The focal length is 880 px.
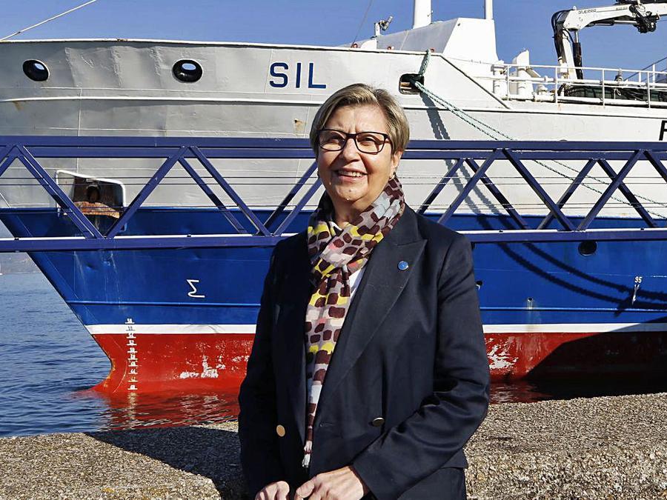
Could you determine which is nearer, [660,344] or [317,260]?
[317,260]

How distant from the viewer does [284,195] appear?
10.4 m

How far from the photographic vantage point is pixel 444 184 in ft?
33.8

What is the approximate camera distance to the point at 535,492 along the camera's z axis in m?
2.72

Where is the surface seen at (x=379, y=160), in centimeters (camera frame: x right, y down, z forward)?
(12, -22, 220)

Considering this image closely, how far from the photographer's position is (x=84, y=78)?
10015 millimetres

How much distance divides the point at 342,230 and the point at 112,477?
1.07m

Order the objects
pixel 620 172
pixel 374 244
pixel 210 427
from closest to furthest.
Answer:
pixel 374 244 < pixel 210 427 < pixel 620 172

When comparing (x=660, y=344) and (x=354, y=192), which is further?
(x=660, y=344)

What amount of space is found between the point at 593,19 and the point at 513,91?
3.54 meters

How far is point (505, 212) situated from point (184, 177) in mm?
3838

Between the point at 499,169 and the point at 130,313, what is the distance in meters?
4.78

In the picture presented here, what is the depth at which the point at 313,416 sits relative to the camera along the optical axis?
213 cm

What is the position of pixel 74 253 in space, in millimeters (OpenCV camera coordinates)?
(-3099, 44, 10629)

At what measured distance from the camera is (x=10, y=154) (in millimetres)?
7446

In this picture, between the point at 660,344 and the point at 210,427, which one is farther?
the point at 660,344

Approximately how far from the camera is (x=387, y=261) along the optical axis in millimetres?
2125

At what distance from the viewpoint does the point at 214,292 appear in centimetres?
1051

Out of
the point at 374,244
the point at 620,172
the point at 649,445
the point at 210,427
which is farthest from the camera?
the point at 620,172

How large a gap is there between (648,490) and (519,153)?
682 cm

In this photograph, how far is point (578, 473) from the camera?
275cm

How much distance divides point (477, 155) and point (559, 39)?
6.49 meters

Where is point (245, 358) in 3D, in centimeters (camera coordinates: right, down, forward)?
(-107, 133, 1077)
